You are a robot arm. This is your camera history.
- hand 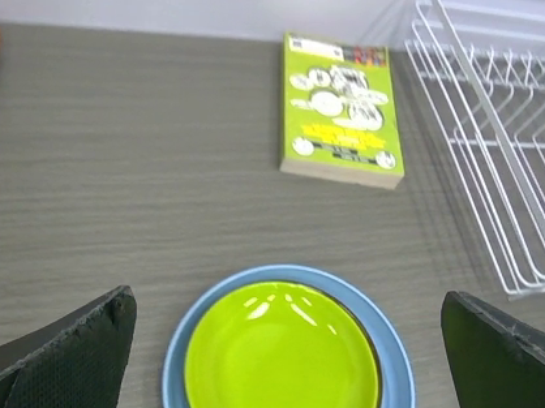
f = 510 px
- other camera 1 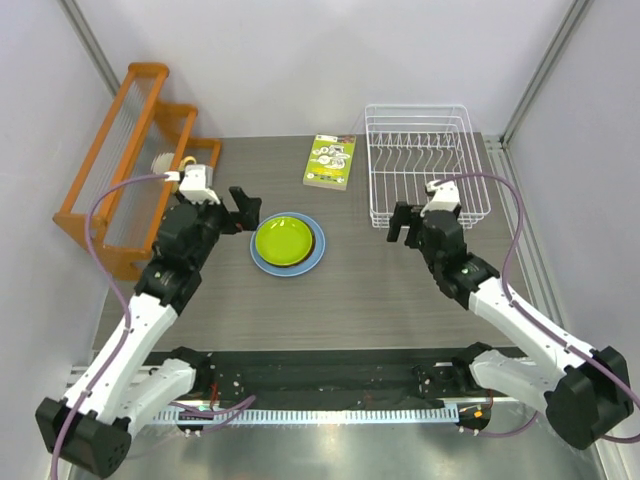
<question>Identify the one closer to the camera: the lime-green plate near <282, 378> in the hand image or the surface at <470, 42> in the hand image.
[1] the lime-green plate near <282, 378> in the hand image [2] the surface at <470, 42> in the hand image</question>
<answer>[1]</answer>
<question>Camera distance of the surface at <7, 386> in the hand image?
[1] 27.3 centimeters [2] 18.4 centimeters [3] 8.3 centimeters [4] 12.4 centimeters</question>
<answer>[3]</answer>
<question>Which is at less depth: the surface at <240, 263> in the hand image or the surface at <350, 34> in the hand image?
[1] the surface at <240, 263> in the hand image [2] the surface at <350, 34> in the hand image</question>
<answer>[1]</answer>
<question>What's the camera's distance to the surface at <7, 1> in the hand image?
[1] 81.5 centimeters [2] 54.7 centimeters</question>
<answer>[2]</answer>
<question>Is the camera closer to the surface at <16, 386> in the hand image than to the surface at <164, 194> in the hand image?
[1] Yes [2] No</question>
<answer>[1]</answer>
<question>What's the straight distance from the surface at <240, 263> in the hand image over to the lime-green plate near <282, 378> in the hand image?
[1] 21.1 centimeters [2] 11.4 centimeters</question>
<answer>[2]</answer>
